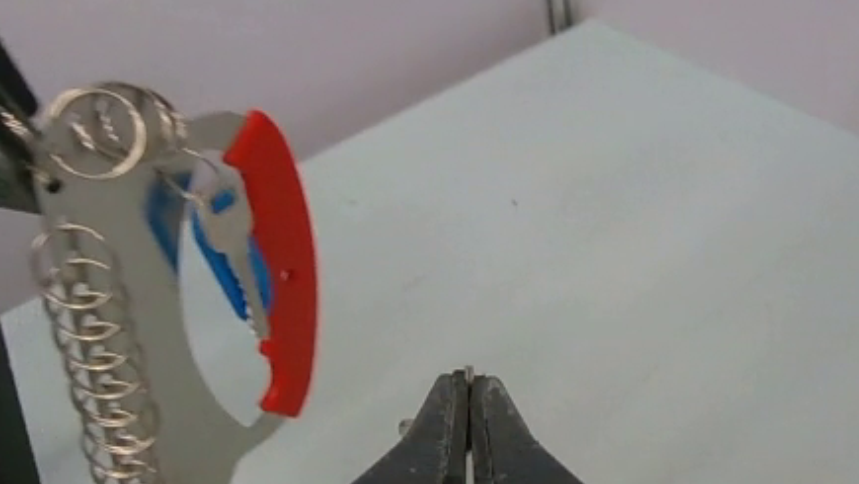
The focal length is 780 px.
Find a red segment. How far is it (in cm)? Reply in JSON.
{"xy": [259, 153], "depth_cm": 24.2}
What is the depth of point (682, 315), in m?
0.565
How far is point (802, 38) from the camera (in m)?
0.664
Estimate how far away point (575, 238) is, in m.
0.645
